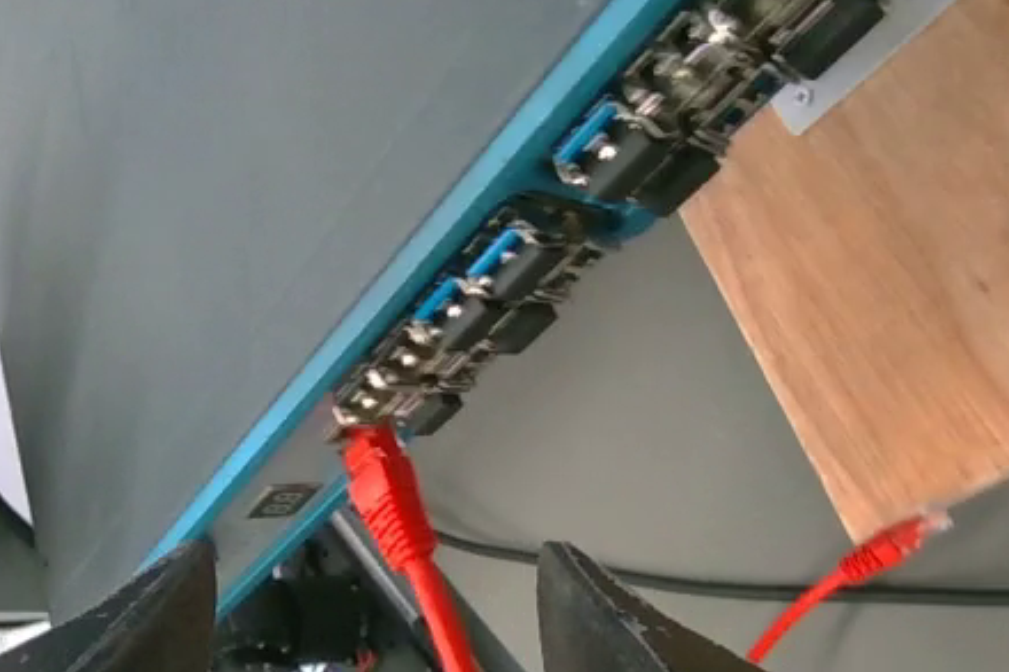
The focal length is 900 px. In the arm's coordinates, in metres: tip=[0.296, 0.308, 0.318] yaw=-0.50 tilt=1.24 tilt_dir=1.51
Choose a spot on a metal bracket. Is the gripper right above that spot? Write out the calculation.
Metal bracket: at (801, 102)
Where the gripper would land: (1001, 571)
Gap right in the image ≈ -0.052 m
Gap up in the image ≈ 0.206 m
Image right, in the arm's axes = (cos(yaw), sin(yaw)) = (cos(-0.50), sin(-0.50)) = (0.878, -0.479)
Image up, in the arm's axes = (-sin(yaw), cos(yaw)) = (0.479, 0.878)
Move = gap right × image right + gap up × image up = -0.052 × (0.878, -0.479) + 0.206 × (0.479, 0.878) = (0.053, 0.206) m
Goal = tip + move = (0.296, 0.308) + (0.053, 0.206) = (0.349, 0.514) m
Distance to move = √(0.053² + 0.206²) = 0.213 m
Lined up (within 0.02 m)? 0.213 ≥ 0.02, so no
